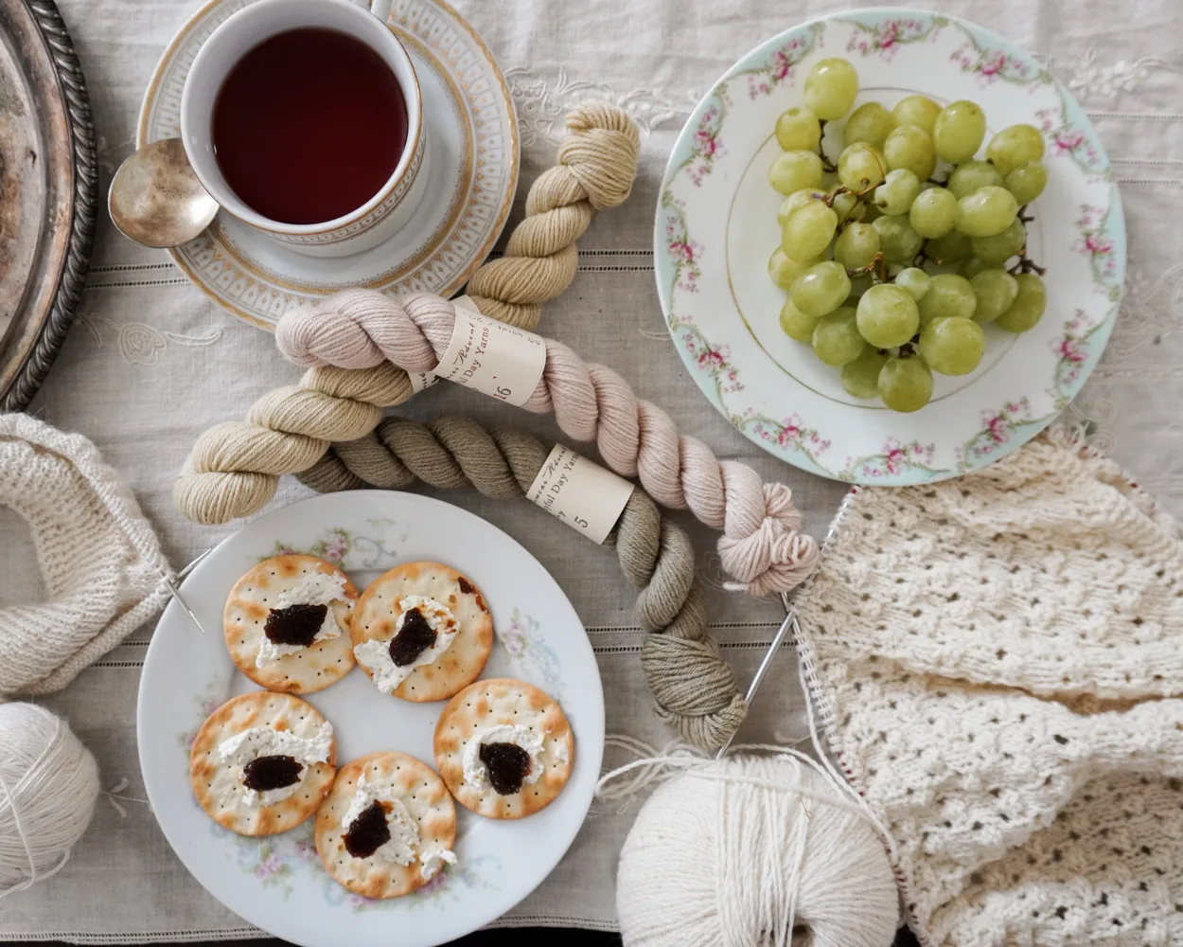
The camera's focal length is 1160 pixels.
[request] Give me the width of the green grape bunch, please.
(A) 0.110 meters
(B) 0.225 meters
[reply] A
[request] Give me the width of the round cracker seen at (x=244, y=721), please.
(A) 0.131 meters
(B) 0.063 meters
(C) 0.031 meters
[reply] B
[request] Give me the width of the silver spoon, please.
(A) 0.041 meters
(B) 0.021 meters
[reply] A
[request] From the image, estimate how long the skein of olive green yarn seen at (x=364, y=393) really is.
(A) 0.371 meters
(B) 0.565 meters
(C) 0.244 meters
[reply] C
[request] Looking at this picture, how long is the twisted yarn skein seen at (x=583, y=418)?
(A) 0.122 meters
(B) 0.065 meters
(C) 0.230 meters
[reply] C
